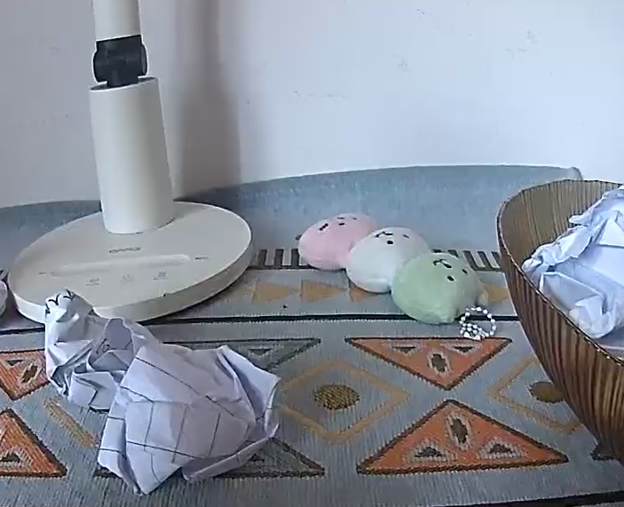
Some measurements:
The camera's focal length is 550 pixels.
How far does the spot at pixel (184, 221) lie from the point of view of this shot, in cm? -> 36.2 centimeters
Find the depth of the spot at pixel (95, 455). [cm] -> 18.9 centimeters
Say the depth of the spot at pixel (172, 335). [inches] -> 10.5 inches
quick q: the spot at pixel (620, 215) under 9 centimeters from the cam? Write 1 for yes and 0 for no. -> 0
